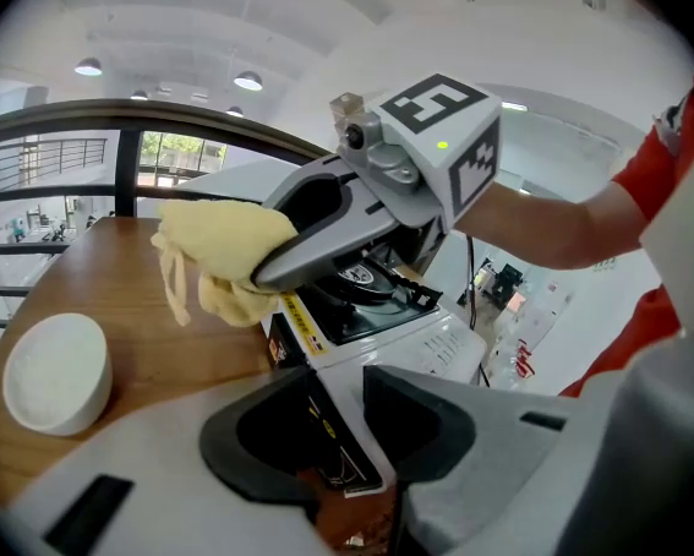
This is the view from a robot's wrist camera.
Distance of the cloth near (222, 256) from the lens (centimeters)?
10.7 centimeters
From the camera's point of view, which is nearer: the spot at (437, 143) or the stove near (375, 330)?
the spot at (437, 143)
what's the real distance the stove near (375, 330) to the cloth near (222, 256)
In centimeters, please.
13.8 centimeters
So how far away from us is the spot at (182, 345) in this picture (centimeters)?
14.5 centimeters
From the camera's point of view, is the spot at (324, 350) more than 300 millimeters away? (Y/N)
N
